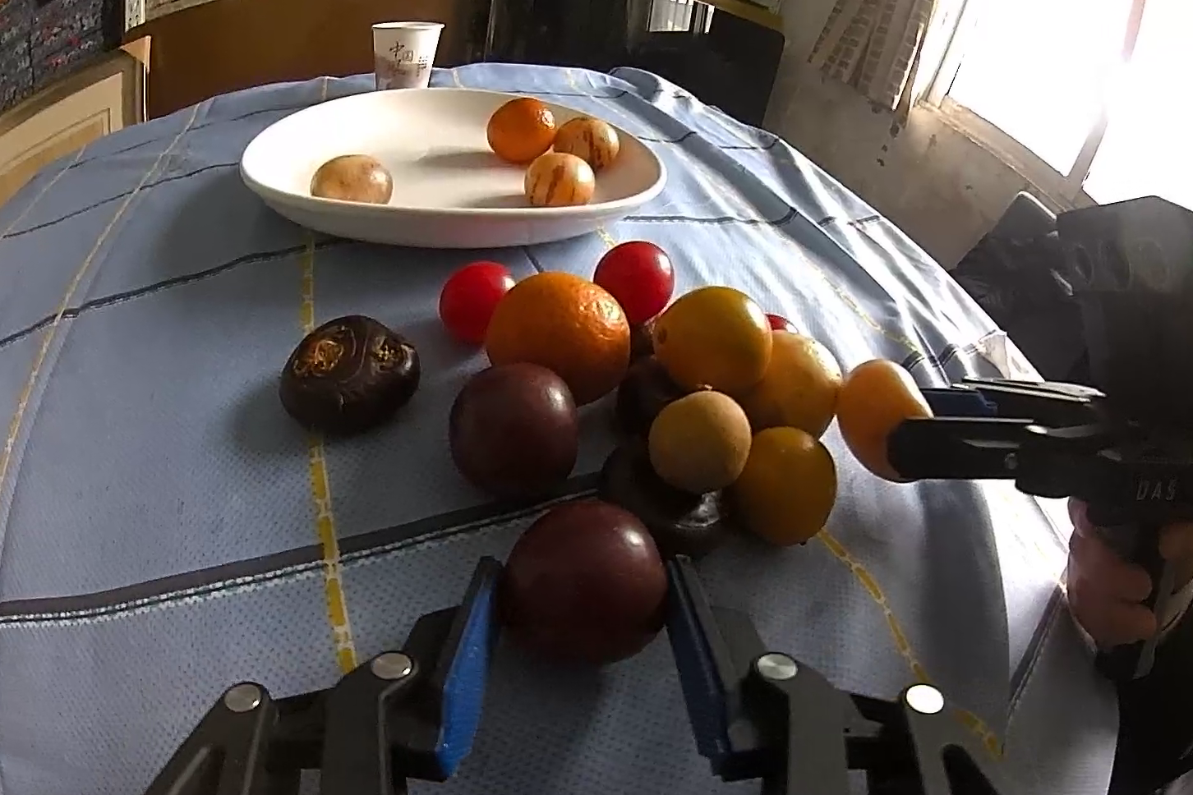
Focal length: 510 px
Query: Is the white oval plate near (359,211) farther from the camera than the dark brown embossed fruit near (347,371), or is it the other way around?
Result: the white oval plate
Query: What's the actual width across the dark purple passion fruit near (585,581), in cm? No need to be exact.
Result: 4 centimeters
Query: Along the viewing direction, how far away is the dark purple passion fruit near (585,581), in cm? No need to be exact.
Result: 10 centimeters
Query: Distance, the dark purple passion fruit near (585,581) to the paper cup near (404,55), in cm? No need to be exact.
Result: 51 centimeters
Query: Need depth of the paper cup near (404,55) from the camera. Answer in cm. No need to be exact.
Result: 36 centimeters
